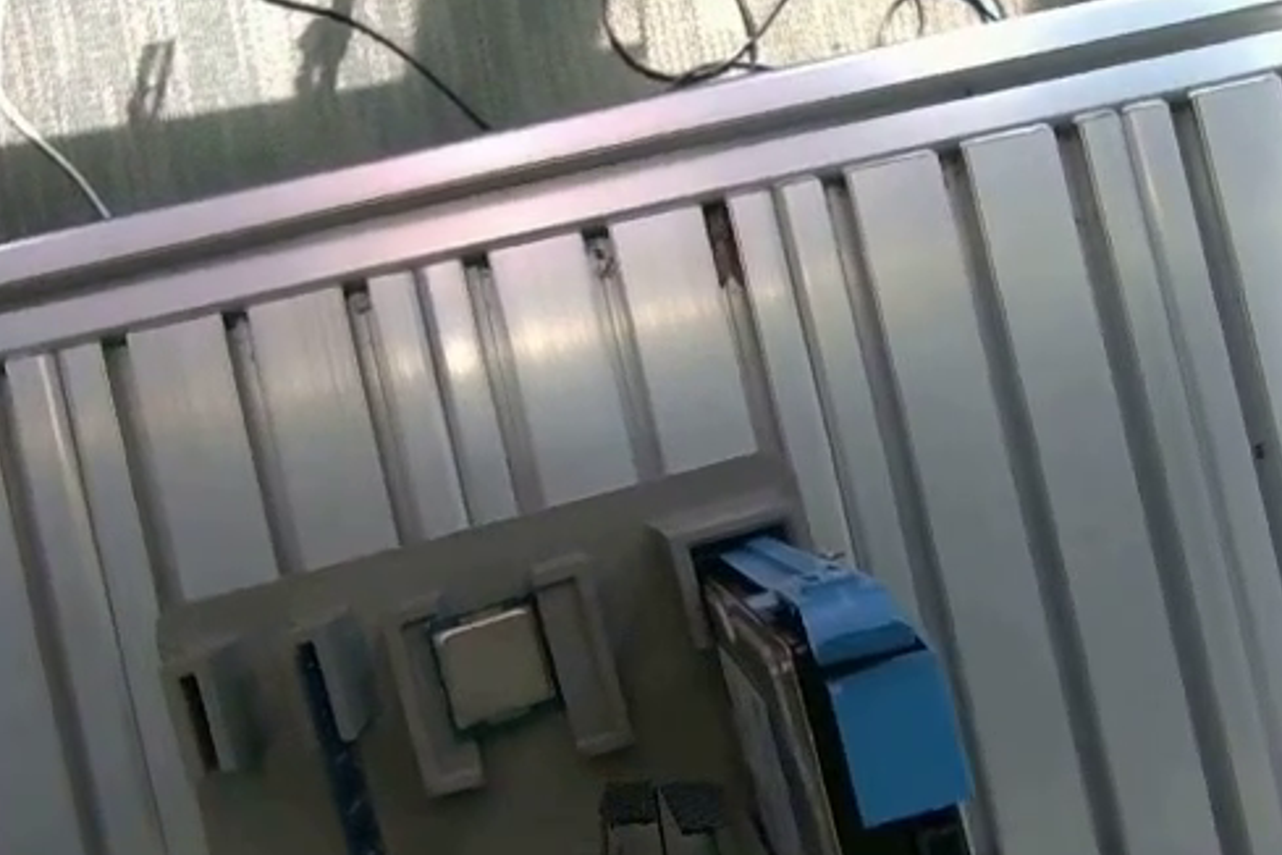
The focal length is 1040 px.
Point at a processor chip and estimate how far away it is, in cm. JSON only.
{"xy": [488, 667], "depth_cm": 31.6}
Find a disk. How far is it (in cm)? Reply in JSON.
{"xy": [848, 693], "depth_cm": 17.6}
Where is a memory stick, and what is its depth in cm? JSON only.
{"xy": [355, 772], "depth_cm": 31.6}
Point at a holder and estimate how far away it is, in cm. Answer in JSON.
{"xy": [549, 795], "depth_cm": 32.3}
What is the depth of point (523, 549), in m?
0.326
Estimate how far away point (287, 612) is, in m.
0.323
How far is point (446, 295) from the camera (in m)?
0.337
